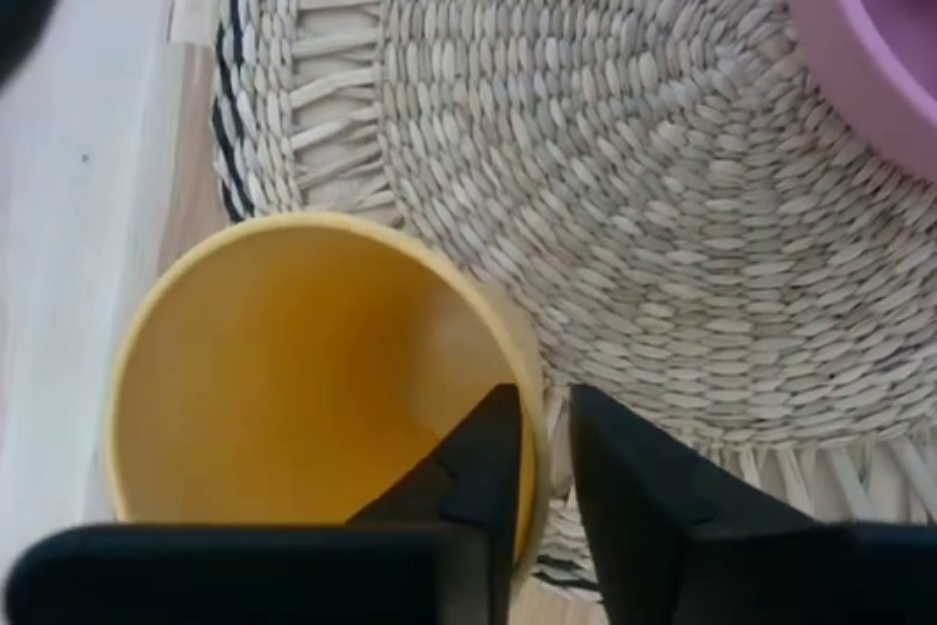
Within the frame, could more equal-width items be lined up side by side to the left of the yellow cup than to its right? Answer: No
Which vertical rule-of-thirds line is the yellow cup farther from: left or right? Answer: Right
